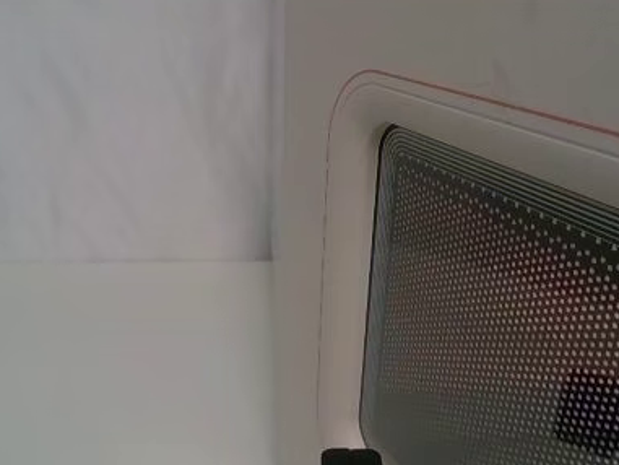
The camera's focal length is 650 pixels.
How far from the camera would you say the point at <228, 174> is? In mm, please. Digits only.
549
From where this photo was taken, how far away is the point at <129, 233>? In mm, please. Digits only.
561
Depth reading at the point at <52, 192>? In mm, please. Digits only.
539
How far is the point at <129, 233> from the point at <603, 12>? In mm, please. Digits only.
490
